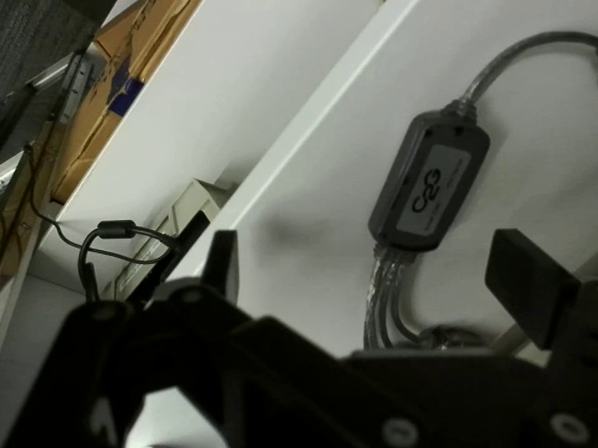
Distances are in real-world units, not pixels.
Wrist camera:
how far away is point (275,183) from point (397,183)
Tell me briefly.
Roughly 4.7 centimetres in a straight line.
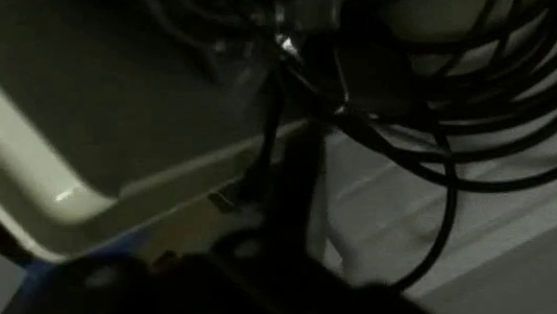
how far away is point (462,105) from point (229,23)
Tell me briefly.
Roughly 16.9 centimetres in a straight line.
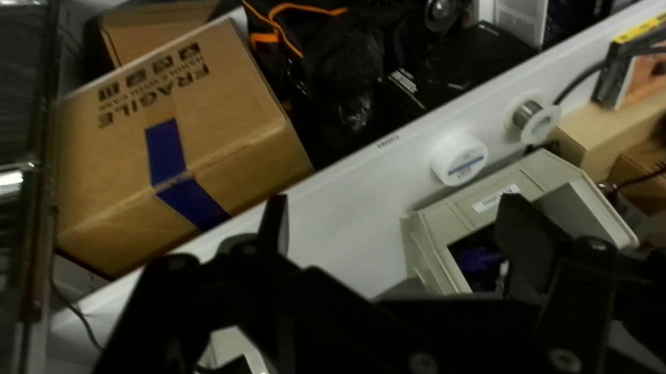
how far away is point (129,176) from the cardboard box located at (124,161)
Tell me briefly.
Roughly 3.2 centimetres in a straight line.
